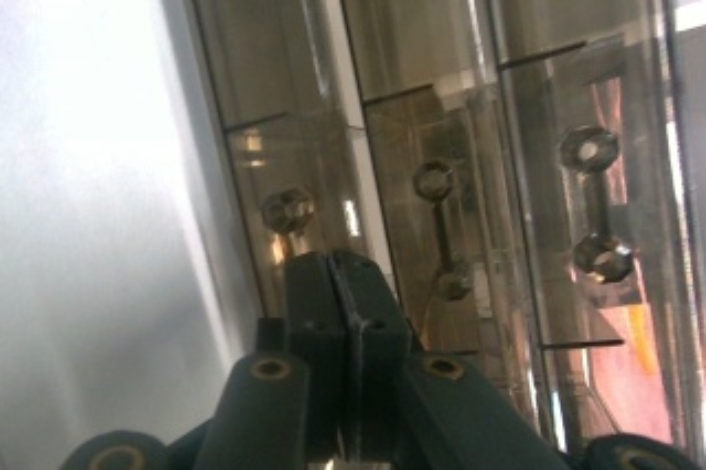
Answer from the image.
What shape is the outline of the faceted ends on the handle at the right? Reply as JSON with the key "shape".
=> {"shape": "roughly round"}
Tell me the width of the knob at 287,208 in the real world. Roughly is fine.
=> 1 centimeter.
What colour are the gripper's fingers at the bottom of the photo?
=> The gripper's fingers are black.
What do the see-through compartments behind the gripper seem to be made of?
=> They seem to be made of clear plastic.
